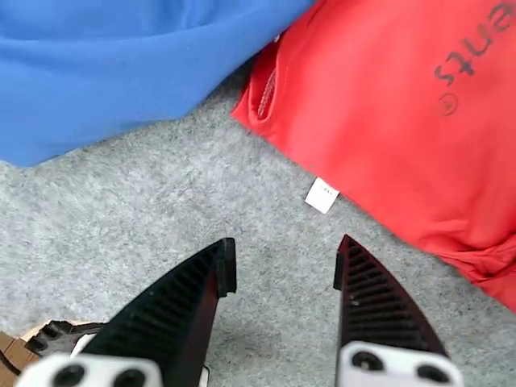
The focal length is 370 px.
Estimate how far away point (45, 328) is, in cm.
26.9
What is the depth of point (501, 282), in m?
0.225
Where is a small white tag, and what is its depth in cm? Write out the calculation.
Position in the image: (322, 196)
Endpoints: (310, 188), (333, 203)
Span in the image = sqrt((333 - 310)^2 + (203 - 188)^2) = 27 px
Real span: about 1.7 cm
Distance = focal length * real span / span in the image = 370 * 1.7 / 27 = 23.3 cm
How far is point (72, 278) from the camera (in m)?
0.249
